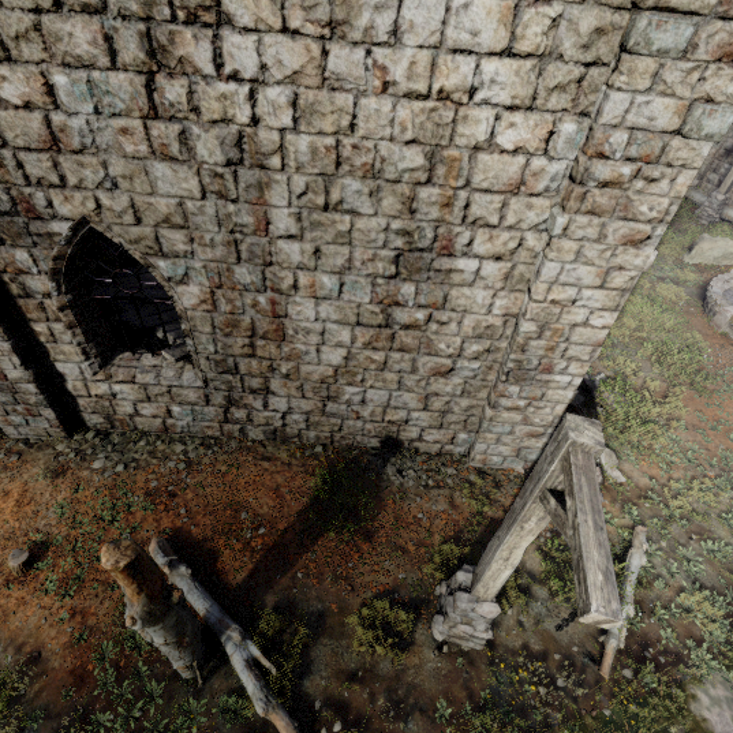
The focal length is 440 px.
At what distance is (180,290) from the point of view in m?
6.77

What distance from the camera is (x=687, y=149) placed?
4.56 metres

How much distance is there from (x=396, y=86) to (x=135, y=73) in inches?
113

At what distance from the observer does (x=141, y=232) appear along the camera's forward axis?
6090 millimetres

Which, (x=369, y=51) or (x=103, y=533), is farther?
(x=103, y=533)

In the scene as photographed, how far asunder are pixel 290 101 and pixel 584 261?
413 centimetres

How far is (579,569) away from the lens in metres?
3.03

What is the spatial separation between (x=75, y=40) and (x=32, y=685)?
26.8ft

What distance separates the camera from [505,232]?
569 centimetres

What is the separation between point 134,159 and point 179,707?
23.7 ft

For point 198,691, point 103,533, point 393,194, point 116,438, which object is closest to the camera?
point 393,194

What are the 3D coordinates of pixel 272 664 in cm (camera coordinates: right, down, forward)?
(-133, 419, 648)

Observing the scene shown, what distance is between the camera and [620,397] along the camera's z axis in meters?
9.52

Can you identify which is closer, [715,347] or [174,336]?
[174,336]

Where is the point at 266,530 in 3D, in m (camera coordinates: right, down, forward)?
(-1.75, 2.87, 7.94)

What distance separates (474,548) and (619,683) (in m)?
2.57

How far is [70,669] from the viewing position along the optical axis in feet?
21.3

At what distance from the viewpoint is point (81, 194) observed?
5.72 meters

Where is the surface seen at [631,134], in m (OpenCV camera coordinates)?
(2.85, -2.50, 4.50)

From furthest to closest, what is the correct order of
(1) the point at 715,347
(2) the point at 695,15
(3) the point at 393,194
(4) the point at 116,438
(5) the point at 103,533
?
(1) the point at 715,347, (4) the point at 116,438, (5) the point at 103,533, (3) the point at 393,194, (2) the point at 695,15

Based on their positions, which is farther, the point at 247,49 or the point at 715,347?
the point at 715,347

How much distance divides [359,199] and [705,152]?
3.90 metres

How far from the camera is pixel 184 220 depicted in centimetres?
591
